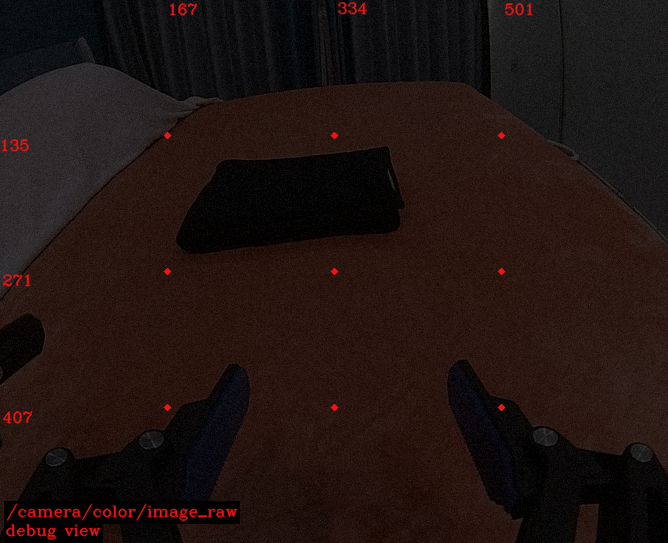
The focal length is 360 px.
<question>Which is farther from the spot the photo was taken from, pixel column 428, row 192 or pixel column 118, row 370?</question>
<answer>Pixel column 428, row 192.</answer>
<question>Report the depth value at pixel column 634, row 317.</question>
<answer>26.1cm.</answer>
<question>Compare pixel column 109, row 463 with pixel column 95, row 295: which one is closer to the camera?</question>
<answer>Pixel column 109, row 463.</answer>
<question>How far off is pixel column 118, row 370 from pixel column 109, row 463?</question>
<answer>26.3cm.</answer>
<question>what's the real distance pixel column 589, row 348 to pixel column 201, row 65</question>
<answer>218.6cm.</answer>
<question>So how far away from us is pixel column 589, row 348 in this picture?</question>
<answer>24.6cm.</answer>
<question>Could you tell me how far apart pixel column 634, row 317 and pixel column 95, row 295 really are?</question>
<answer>61.5cm.</answer>
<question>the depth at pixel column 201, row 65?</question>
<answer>173.3cm.</answer>
